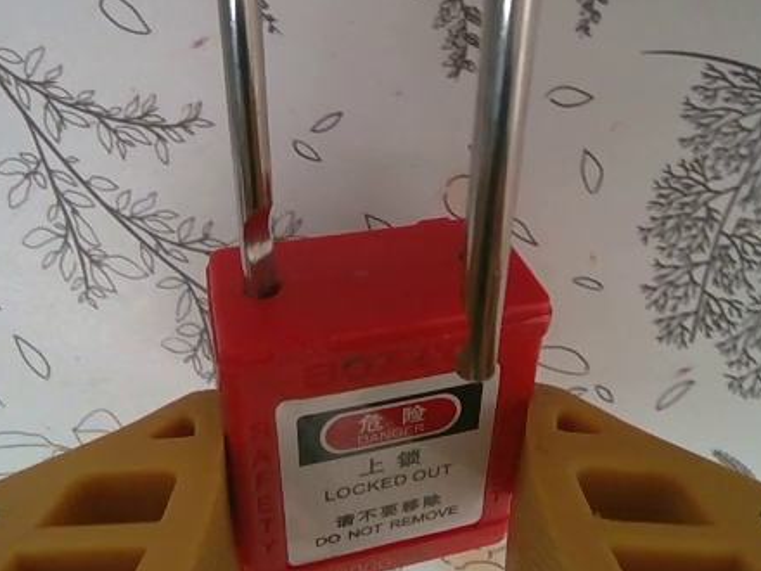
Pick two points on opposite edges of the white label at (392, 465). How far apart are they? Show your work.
True span ≈ 2.3 cm
Edges: (282, 485), (488, 449)
Span in pixels = √((488 - 282)² + (485 - 449)²) = 209 px
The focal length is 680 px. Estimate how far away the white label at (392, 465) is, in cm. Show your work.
Depth = focal length × true span / span in pixels = 680 × 2.3 / 209 = 7.5 cm
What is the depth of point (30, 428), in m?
0.117
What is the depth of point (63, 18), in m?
0.101
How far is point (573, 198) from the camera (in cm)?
10.7
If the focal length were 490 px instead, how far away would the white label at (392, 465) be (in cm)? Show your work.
Depth = focal length × true span / span in pixels = 490 × 2.3 / 209 = 5.4 cm
